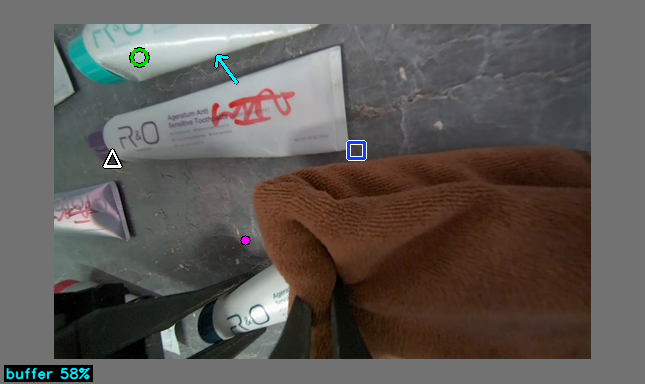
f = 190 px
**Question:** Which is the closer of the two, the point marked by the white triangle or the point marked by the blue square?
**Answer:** The point marked by the blue square

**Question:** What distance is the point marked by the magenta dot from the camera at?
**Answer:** Approximately 14.2 centimetres

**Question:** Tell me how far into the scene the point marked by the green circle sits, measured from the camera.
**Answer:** Approximately 11.4 centimetres

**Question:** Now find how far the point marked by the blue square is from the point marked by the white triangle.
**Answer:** Approximately 16.7 centimetres

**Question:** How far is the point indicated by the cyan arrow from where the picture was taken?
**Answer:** Approximately 12.3 centimetres

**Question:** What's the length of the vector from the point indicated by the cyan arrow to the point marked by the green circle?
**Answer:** Approximately 4.4 centimetres

